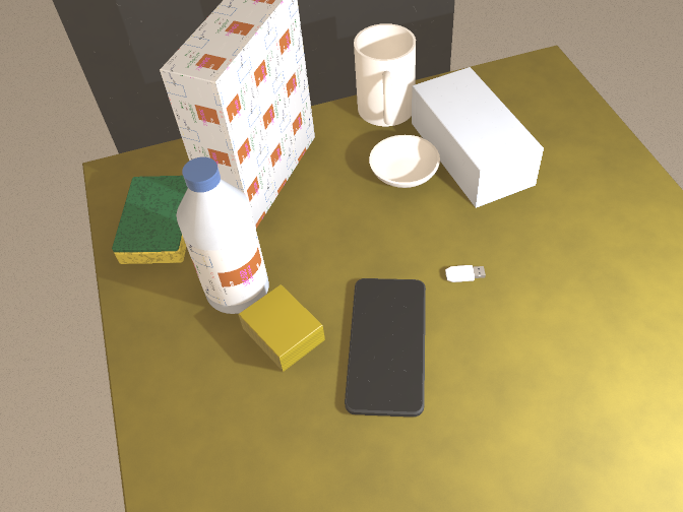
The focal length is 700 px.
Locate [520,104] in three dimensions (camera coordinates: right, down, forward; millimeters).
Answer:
(230, -195, 885)

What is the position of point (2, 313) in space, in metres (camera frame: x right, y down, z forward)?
(-0.800, 0.136, 1.681)

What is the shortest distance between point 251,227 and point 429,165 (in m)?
0.263

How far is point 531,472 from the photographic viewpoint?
0.592 metres

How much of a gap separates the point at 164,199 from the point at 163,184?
0.079ft

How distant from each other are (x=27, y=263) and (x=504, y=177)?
1.398 metres

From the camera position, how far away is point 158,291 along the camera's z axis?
0.739 metres

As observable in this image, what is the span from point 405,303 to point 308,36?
2.360ft

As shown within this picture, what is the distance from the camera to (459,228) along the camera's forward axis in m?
0.765

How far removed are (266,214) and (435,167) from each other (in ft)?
0.657

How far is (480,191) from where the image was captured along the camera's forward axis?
761 mm

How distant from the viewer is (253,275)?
68.6 cm

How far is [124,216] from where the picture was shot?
2.531 ft

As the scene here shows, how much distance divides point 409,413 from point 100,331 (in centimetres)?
117.8

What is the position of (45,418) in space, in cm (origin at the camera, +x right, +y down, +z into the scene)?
(-62.7, 34.3, 150.3)

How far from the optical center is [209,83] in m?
0.624

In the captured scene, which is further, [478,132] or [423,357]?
[478,132]

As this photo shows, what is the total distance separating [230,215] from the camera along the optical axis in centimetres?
62.0

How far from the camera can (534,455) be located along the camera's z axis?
0.601m
